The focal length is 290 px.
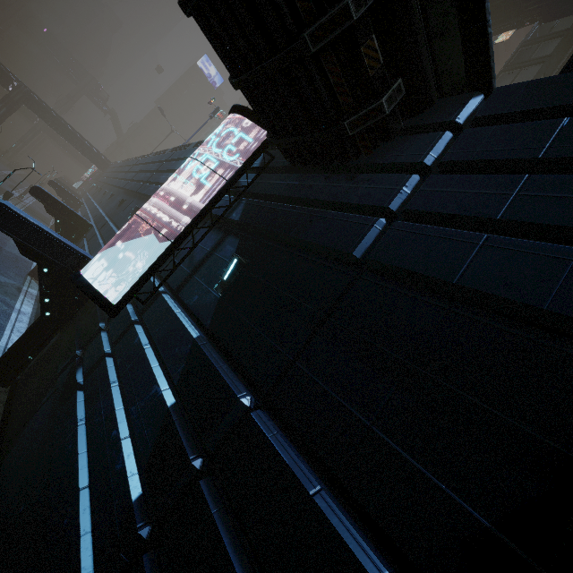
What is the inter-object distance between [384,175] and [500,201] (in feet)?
6.24

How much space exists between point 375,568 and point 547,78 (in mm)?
6048

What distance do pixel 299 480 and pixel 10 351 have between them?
36.9ft

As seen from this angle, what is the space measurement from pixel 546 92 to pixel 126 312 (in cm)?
908

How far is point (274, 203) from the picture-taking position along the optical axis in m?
6.37

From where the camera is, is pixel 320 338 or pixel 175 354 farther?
pixel 175 354

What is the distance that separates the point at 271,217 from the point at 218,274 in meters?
1.72

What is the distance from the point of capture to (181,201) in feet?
31.1

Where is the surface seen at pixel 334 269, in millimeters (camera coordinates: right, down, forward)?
(741, -256, 4430)

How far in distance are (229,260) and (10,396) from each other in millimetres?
9247

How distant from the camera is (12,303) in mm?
14133

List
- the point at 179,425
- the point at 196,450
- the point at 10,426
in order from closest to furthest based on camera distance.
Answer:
the point at 196,450, the point at 179,425, the point at 10,426

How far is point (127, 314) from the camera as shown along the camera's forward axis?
7.39 m

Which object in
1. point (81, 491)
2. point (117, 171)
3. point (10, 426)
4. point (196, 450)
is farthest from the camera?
point (117, 171)

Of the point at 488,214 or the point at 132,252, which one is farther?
the point at 132,252

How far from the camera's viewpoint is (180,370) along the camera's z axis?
479 cm

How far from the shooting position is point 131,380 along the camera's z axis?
5.47 metres

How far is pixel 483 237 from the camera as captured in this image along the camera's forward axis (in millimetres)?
3125

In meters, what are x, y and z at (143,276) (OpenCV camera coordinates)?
(-3.54, -0.26, 7.10)

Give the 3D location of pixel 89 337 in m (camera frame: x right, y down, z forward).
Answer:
(-5.44, 1.43, 7.93)

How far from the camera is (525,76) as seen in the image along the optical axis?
68.8 ft

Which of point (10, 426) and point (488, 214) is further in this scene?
point (10, 426)

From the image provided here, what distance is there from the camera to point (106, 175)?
4031 centimetres
